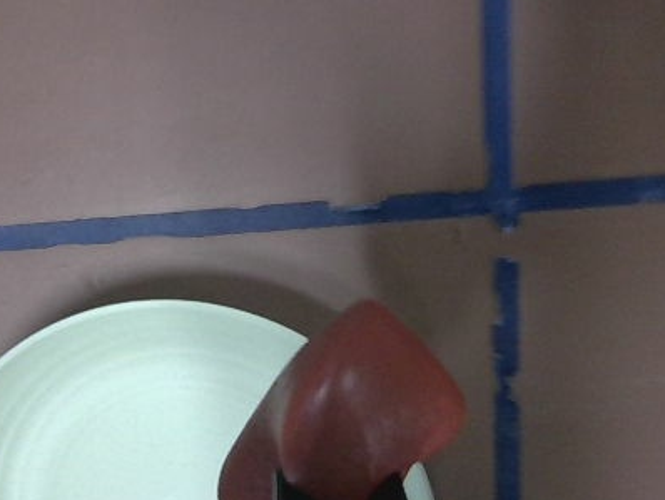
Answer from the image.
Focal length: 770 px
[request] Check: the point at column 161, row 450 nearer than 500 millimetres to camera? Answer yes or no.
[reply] Yes
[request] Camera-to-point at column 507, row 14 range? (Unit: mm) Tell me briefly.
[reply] It's about 277 millimetres away.
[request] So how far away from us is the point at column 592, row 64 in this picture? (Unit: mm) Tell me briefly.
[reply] Maybe 280 millimetres.
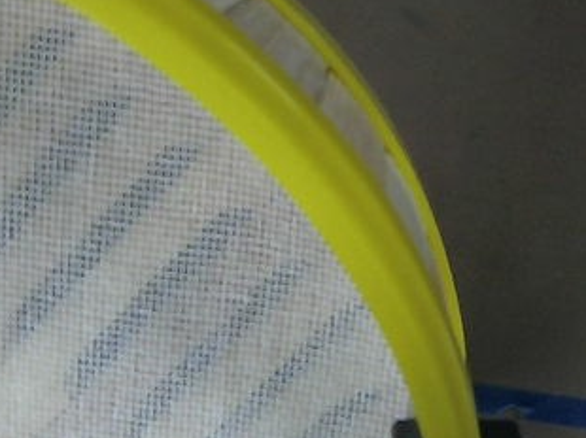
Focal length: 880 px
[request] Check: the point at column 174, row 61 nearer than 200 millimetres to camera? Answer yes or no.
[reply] Yes
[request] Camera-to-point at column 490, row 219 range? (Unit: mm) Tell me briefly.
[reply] It's about 257 millimetres away.
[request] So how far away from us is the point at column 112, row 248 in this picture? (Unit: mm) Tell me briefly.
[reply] Maybe 163 millimetres.
